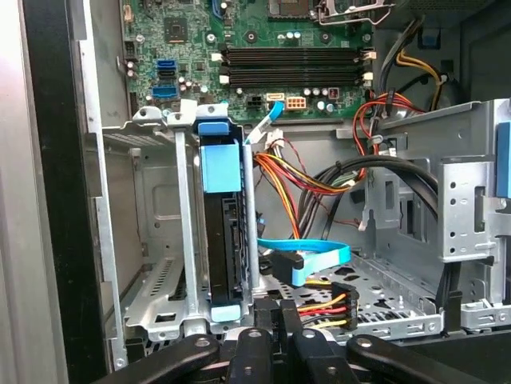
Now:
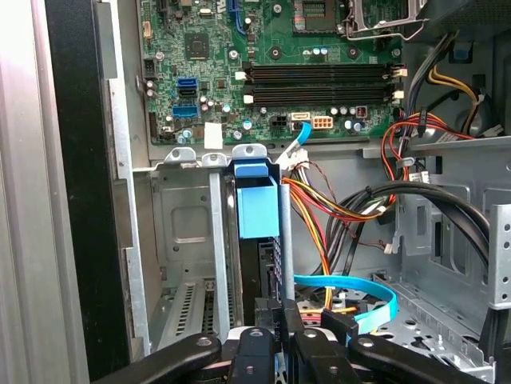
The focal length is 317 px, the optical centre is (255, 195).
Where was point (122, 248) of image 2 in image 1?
[92, 197]
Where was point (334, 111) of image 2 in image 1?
[307, 92]
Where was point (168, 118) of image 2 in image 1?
[148, 97]
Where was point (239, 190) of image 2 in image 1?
[202, 147]
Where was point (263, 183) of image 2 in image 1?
[225, 142]
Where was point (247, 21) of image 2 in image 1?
[224, 5]
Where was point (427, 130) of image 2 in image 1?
[399, 112]
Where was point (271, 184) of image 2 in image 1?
[233, 143]
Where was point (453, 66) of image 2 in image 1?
[423, 51]
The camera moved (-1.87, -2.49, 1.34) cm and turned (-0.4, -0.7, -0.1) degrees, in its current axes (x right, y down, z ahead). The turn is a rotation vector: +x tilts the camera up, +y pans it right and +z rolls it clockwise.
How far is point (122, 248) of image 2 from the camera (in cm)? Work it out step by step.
Match in image 1: (92, 197)
Lens distortion: small
Without the rotation = (92, 197) rotated by (0.4, 0.7, 0.1) degrees = (97, 195)
Shift in y = 195 - 248 = -53 px
Pixels from centre = 195 - 195 = 0 px
Depth = (focal length * move down - pixels from centre * move ahead) / shift = (317 * (-2.49) - 0 * 1.34) / (-53) = (-789.33 - 0) / (-53) = -789.33 / (-53) = 14.9 cm
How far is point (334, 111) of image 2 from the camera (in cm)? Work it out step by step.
Match in image 1: (307, 92)
Lens distortion: small
Without the rotation = (307, 92) rotated by (0.4, 0.7, 0.1) degrees = (311, 89)
Shift in x = 311 - 334 = -23 px
Pixels from centre = 311 - 255 = 56 px
Depth = (focal length * move right - pixels from centre * move ahead) / shift = (317 * (-1.87) - 56 * 1.34) / (-23) = (-592.79 - 75.04) / (-23) = -667.83 / (-23) = 29.0 cm
